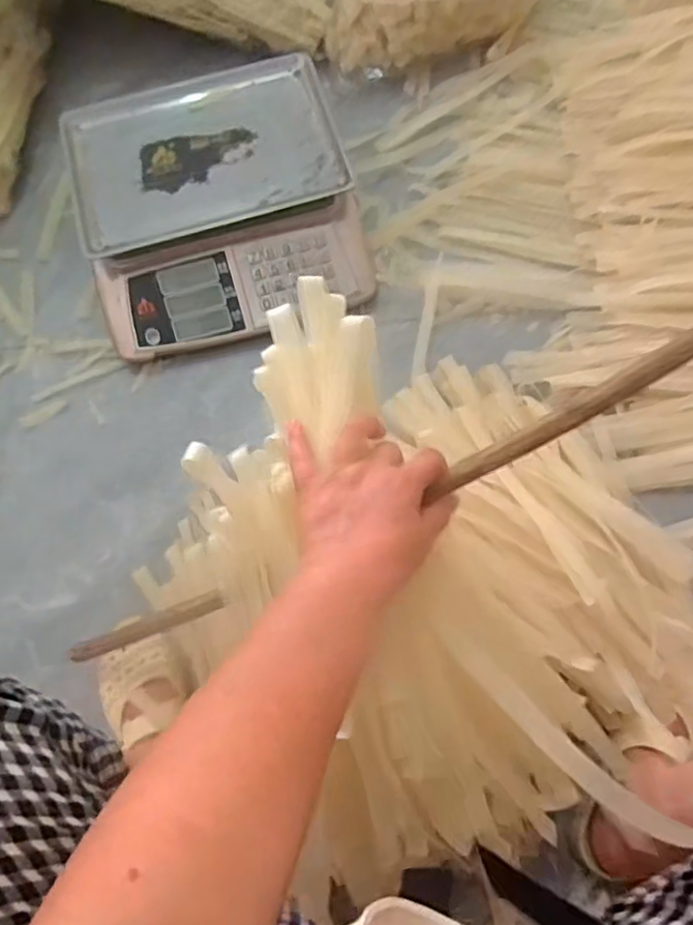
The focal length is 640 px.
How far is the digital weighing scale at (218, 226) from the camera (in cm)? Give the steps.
Edges: (81, 242), (350, 173)
Real size ≈ 36.4 cm
Size in pixels = √((350 - 81)² + (242 - 173)²) = 278 px
Depth = focal length · real size / size in pixels = 640 · 36.4 / 278 = 83.8 cm
